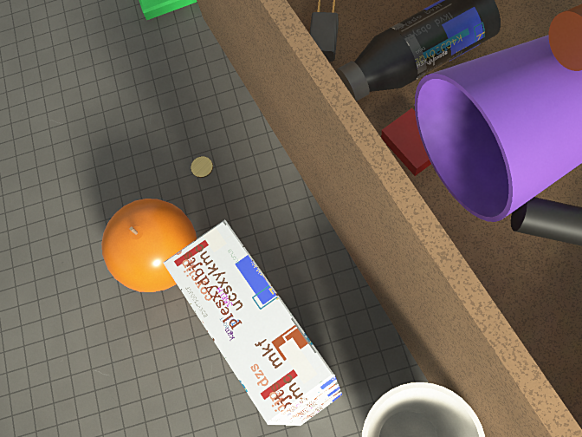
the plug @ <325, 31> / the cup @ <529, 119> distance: 260mm
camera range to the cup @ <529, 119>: 314mm
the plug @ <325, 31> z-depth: 534mm
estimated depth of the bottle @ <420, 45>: 490mm
